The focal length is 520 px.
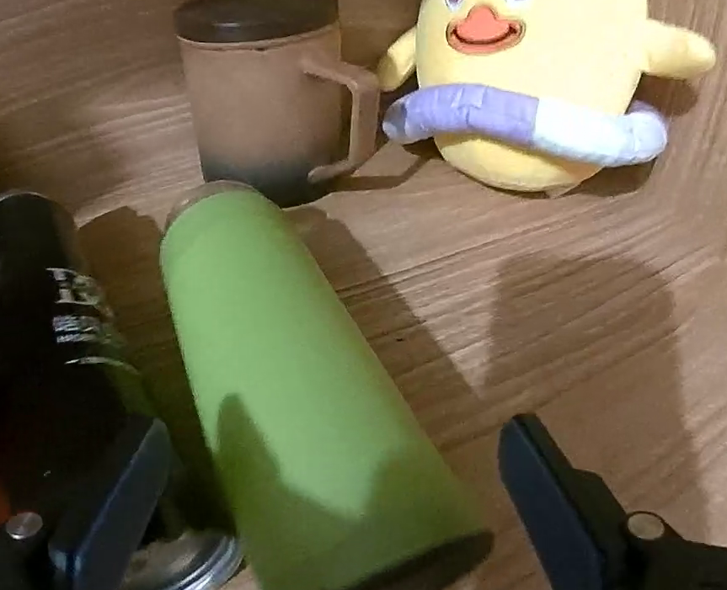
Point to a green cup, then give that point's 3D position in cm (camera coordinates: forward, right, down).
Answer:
(309, 406), at (13.8, -1.4, 3.0)

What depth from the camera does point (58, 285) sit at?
169mm

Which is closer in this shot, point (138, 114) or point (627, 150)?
point (627, 150)

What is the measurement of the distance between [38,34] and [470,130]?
26.0cm

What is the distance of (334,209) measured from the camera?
0.993 feet

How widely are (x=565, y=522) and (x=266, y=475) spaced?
0.256 ft

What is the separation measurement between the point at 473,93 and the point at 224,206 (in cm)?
13.2

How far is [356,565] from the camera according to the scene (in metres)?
0.10

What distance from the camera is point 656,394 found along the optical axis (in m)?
0.21

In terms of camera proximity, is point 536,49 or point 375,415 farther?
point 536,49

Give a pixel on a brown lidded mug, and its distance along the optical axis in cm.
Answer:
[267,96], 24.2 cm

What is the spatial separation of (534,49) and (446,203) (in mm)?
111

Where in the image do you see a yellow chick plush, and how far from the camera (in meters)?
(535, 69), 0.234 meters

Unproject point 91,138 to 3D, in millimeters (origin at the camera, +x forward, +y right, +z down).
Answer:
(299, -180, -105)

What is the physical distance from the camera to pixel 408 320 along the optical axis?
0.24 metres

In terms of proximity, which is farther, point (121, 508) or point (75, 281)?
point (75, 281)

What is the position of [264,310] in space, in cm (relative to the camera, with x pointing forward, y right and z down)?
(16.4, -3.2, 0.5)

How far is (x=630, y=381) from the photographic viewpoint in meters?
0.22

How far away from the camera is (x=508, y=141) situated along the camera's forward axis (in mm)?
253

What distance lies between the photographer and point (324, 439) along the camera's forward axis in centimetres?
13.0

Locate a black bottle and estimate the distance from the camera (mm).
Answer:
(56, 332), 151 mm
